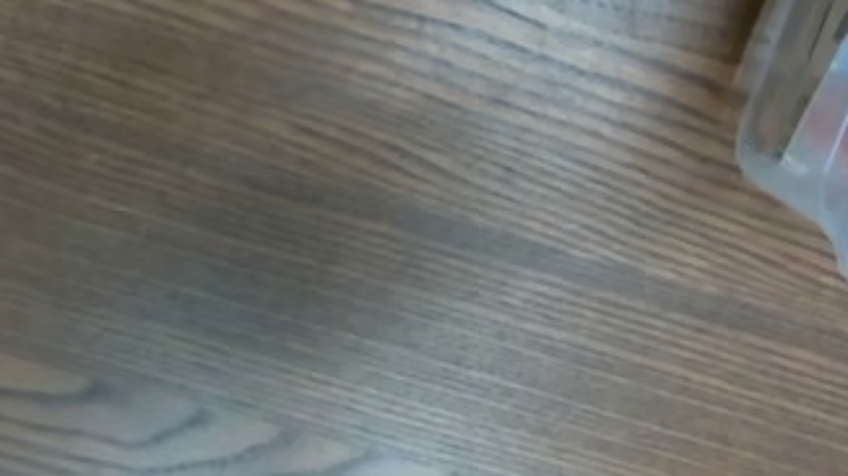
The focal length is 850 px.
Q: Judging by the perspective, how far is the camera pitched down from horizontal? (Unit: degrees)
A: 74 deg.
